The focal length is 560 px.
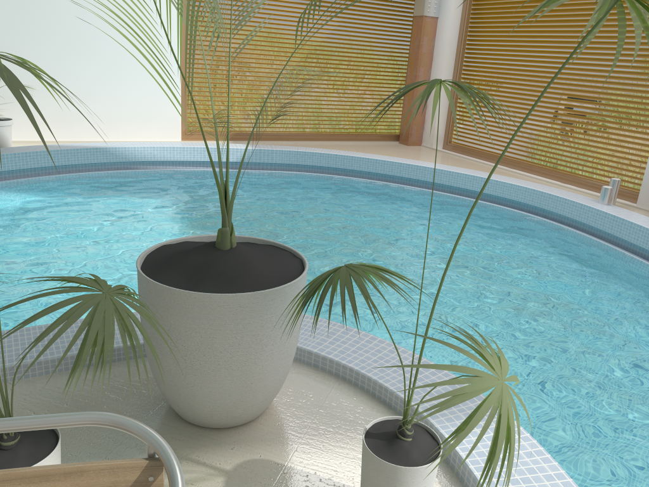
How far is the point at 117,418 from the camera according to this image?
3.64 ft

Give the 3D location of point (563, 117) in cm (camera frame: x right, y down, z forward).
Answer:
(581, -306, 1366)

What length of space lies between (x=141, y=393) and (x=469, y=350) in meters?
2.04

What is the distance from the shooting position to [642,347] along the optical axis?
378cm

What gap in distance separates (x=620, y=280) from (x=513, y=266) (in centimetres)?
93

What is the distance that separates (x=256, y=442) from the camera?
2179mm

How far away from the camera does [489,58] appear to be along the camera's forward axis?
9244 millimetres

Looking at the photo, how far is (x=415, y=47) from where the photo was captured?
9.74 meters

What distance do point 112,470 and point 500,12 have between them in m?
9.44

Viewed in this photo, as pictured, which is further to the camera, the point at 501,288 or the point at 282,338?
the point at 501,288

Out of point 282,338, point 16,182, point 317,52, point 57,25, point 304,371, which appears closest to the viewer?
point 282,338

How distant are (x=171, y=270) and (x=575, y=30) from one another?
758 centimetres

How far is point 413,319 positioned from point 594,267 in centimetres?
236

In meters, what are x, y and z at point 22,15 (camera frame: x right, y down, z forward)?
(-3.89, -2.93, 7.24)

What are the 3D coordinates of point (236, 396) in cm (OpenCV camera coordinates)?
(-33, 57, 209)

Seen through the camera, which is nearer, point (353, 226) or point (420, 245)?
point (420, 245)

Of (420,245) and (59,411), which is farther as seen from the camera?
(420,245)

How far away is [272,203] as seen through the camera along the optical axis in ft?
21.8

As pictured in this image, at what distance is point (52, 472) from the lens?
3.44 feet

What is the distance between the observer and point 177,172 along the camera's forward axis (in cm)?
785

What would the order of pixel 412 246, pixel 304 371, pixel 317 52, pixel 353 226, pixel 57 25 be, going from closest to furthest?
pixel 304 371 < pixel 412 246 < pixel 353 226 < pixel 57 25 < pixel 317 52

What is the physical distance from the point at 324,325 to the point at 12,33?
21.8ft

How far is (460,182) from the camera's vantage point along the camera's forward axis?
25.0 feet
